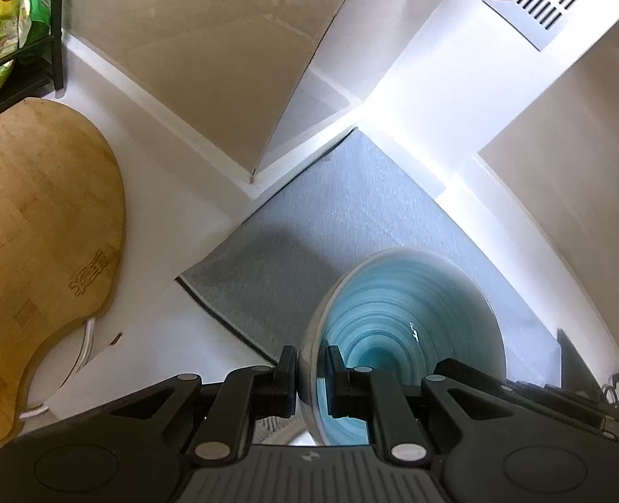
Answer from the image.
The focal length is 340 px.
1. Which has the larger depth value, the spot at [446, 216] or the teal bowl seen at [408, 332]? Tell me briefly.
The more distant is the spot at [446, 216].
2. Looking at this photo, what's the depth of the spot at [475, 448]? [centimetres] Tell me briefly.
The depth is 5.4 cm.
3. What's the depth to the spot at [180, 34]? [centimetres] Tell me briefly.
Its depth is about 19.5 cm.
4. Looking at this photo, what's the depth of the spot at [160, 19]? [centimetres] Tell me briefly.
Approximately 18.9 cm.
